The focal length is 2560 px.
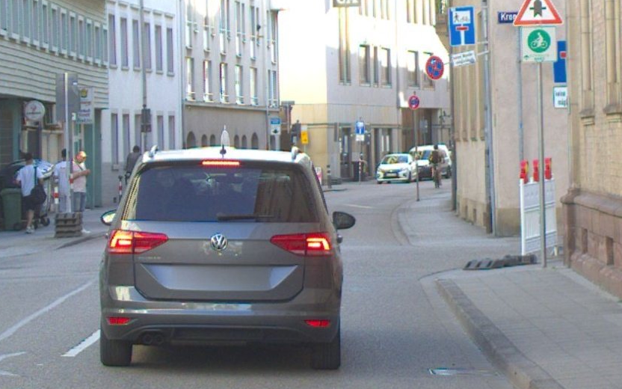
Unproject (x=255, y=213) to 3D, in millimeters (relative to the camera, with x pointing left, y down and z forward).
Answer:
(391, 132, 17920)

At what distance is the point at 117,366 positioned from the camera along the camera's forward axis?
18.8 metres

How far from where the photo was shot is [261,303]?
704 inches

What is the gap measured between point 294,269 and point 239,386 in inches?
41.4

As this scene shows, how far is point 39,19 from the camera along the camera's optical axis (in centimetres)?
5901

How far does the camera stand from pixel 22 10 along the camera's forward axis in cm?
5605

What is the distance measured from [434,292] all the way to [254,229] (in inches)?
411

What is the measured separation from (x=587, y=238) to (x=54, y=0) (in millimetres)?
33132

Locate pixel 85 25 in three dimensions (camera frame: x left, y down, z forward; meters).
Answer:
(5.97, -4.42, 67.59)

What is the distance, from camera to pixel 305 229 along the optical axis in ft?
58.6

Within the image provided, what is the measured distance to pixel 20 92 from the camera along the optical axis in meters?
58.4

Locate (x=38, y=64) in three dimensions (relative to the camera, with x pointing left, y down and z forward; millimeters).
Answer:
(6242, -2948, 58499)

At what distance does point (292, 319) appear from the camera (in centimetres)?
1774

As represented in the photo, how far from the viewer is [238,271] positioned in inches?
703

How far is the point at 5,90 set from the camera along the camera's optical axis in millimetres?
56341
